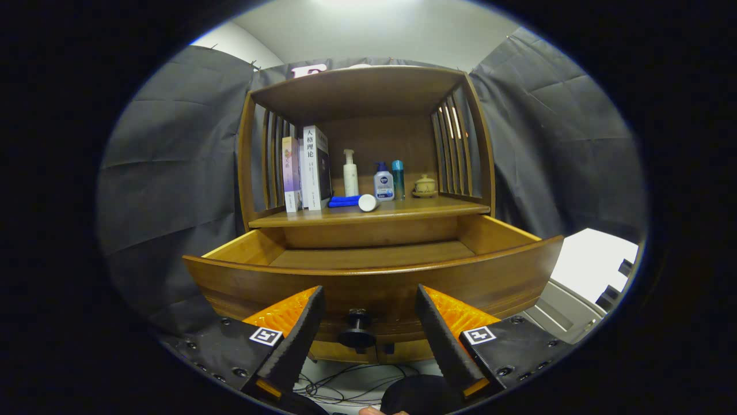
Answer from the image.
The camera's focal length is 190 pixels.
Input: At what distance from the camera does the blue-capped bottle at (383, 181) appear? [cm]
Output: 56
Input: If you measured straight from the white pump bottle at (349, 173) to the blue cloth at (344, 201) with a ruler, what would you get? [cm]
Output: 11
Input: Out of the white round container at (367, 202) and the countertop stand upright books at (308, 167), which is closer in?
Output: white round container
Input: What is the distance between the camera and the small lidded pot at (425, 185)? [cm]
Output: 58
